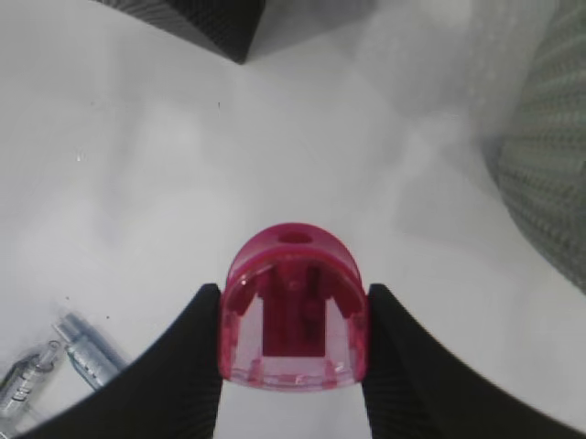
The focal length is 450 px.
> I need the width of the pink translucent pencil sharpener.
1.3 in.
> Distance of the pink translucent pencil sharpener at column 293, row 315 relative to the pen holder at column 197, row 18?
3.2 in.
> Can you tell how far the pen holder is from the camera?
4.8 in.
